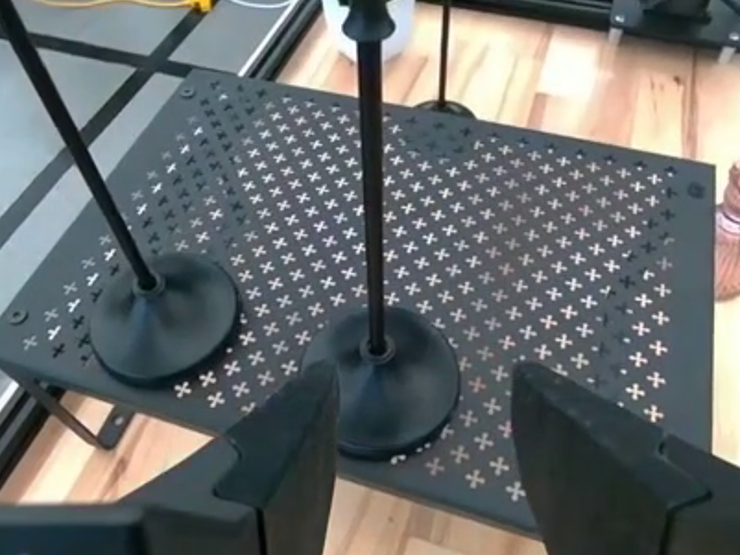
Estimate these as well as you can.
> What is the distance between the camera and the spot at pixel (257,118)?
356 mm
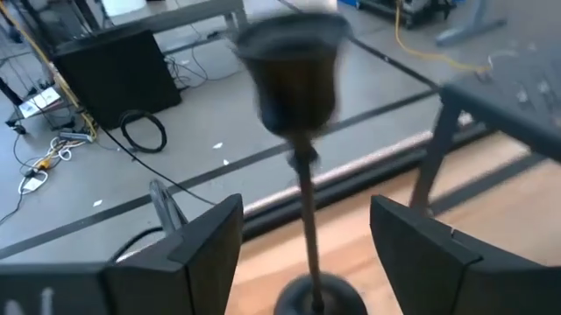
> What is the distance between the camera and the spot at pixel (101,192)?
1560 mm
